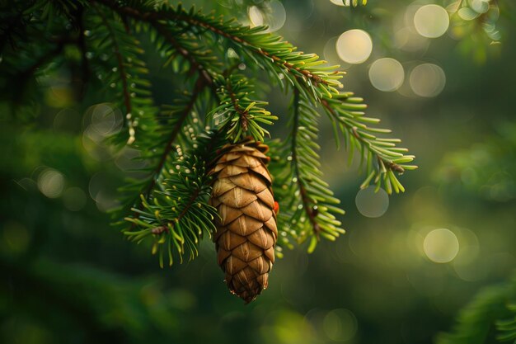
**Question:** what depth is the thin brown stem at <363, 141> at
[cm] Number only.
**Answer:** 42.5

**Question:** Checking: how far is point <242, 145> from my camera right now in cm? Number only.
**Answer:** 40.6

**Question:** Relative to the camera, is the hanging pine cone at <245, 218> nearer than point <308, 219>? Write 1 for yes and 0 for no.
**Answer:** 1

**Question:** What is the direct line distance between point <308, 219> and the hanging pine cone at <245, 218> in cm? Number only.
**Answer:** 8.1

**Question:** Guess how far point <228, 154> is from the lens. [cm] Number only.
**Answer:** 40.1

